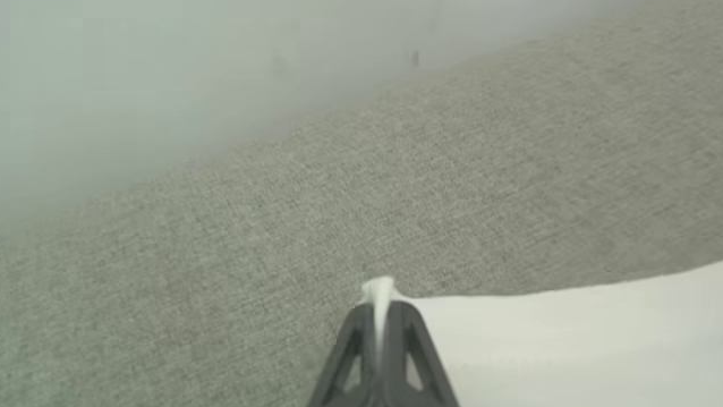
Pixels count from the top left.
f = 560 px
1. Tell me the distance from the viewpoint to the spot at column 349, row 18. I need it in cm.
Depth: 34.4 cm.
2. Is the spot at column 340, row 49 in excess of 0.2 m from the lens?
Yes.
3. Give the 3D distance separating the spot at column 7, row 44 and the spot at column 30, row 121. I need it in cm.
Somewhere around 4.0 cm.
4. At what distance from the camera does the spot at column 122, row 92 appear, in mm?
Maybe 307 mm.
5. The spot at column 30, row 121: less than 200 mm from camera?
No.
